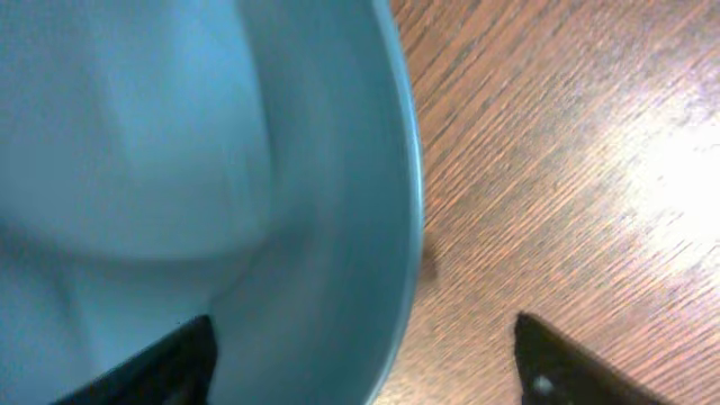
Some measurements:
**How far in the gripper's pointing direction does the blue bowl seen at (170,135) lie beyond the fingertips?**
4.1 cm more.

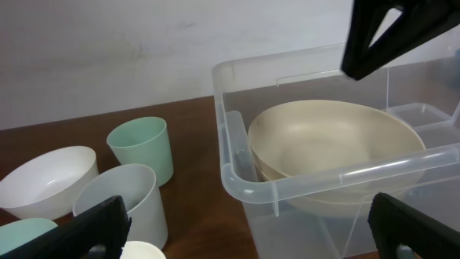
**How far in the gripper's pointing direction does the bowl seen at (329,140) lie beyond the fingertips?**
24.6 cm more.

